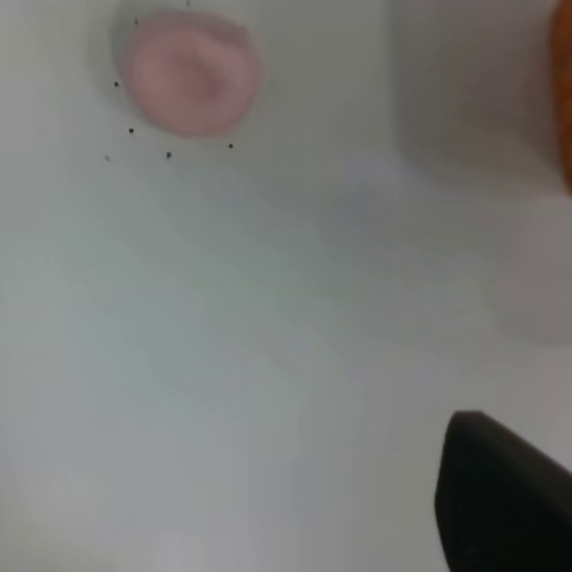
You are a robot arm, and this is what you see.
Q1. How far sideways must you move the gripper to be aligned with the peach, in mm? No need to be exact.
A1. left by 6 millimetres

Q2. Looking at the wrist camera feed, what's the up/down separation between the peach and the gripper's pointing line?
[A] down by 30 millimetres [B] up by 30 millimetres
A2. B

Q3. Ignoring left-right and up-down, how far ahead of the fingers along the tool axis is the peach?
[A] 317 millimetres [B] 171 millimetres [C] 589 millimetres
A3. A

